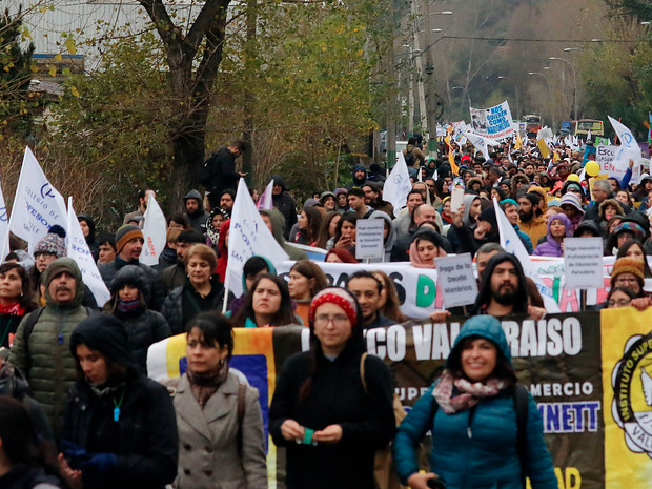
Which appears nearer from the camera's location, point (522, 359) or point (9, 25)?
point (522, 359)

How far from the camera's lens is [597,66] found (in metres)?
74.5

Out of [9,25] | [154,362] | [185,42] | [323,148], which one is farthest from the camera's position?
[323,148]

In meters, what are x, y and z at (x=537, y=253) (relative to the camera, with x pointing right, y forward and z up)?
(1.93, 11.58, -0.09)

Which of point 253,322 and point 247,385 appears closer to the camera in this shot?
point 247,385

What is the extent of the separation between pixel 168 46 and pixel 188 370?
14736 mm

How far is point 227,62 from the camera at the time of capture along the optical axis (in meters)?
19.8

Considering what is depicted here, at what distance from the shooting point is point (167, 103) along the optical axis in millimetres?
19452

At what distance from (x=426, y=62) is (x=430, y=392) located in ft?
129

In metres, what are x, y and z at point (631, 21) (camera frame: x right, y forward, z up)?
(17.08, 70.84, 12.46)

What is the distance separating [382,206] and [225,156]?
11.0 feet

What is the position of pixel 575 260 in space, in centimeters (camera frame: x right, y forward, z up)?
(165, 836, -10)

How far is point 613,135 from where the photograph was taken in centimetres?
6488

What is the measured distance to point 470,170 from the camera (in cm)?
2720

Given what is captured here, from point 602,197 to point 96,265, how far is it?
7534 millimetres

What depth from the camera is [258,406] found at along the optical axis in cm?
507

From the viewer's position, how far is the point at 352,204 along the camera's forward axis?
14645mm

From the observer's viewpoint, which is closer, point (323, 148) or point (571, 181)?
point (571, 181)

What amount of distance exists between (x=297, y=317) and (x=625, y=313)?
1.74 m

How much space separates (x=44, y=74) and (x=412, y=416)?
22988 mm

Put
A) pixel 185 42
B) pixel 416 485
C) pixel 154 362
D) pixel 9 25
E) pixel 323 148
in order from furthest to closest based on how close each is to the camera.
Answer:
pixel 323 148, pixel 185 42, pixel 9 25, pixel 154 362, pixel 416 485

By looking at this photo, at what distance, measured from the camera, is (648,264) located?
9.88m

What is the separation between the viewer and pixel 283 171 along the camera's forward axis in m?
30.0
